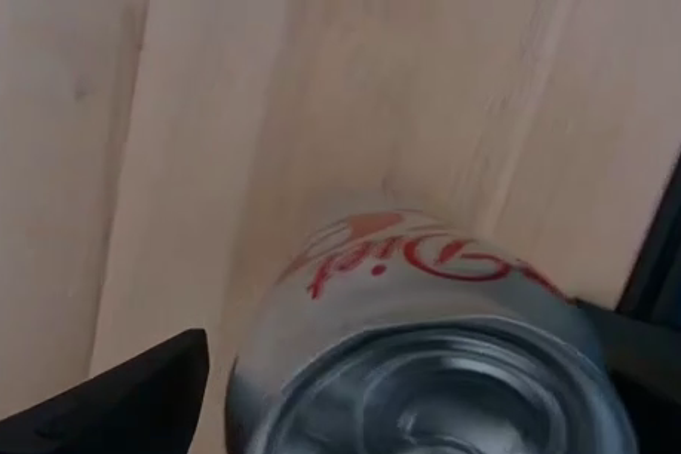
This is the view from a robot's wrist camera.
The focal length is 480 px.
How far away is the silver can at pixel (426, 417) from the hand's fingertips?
That's about 3.4 centimeters.
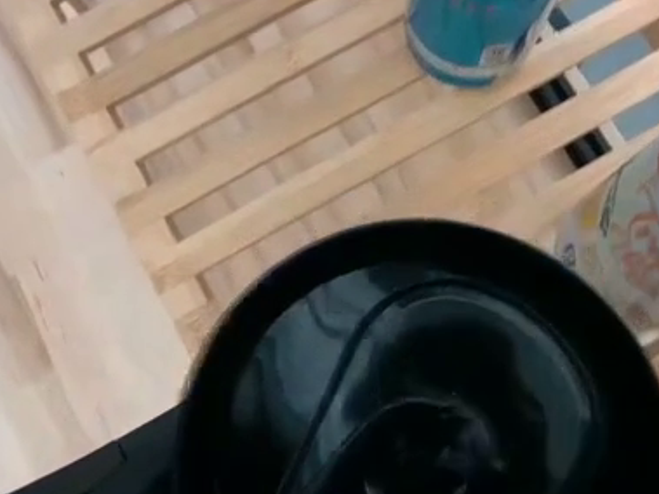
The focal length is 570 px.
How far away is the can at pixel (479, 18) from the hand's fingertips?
That's about 13.2 centimeters.
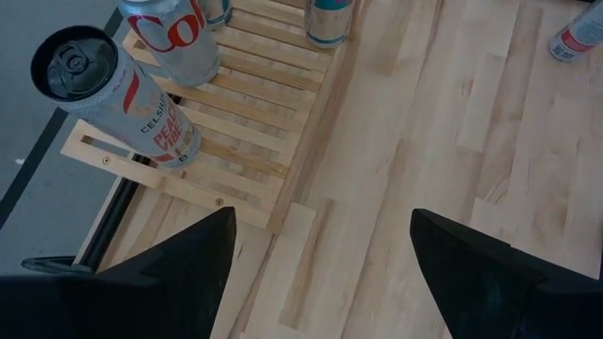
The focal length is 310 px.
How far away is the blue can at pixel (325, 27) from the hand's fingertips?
That's about 28.5 centimeters.
